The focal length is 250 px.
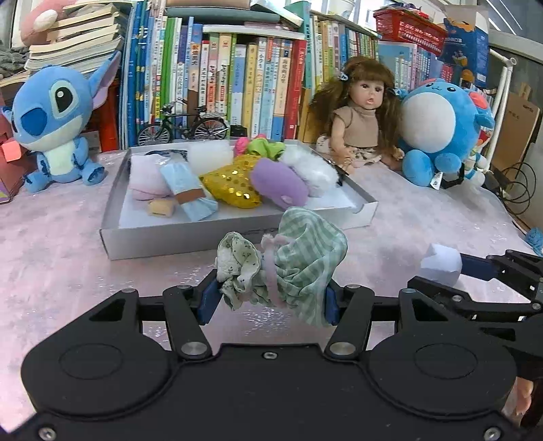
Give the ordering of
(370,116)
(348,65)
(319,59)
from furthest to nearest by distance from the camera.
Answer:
(319,59) → (370,116) → (348,65)

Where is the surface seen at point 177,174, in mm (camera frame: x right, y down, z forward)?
(-103, -44, 268)

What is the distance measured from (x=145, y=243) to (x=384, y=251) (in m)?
0.251

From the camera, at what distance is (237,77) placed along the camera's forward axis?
473 millimetres

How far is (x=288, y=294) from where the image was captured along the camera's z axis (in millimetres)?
121

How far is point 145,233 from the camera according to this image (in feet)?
0.653

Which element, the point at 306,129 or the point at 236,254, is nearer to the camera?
the point at 236,254

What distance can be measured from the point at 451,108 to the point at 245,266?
0.485 meters

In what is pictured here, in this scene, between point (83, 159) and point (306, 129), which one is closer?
point (83, 159)

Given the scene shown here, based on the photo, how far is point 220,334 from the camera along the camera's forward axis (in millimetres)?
167

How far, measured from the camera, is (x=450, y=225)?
339 mm

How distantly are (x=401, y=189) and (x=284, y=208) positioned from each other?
26.1 cm

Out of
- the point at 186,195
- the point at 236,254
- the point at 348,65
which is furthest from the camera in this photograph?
the point at 348,65

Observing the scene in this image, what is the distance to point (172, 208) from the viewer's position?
271 mm

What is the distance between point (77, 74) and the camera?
0.240 m

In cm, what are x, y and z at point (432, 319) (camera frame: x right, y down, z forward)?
(5.8, 3.8, 7.1)

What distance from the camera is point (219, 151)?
33.2cm

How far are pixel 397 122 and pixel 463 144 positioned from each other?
148 millimetres

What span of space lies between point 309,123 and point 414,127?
225 millimetres

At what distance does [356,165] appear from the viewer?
18.45 inches

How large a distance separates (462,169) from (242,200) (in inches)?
20.22

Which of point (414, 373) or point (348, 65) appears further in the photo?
point (348, 65)

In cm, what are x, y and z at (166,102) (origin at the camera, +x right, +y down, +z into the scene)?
(-19.7, -21.3, 42.1)
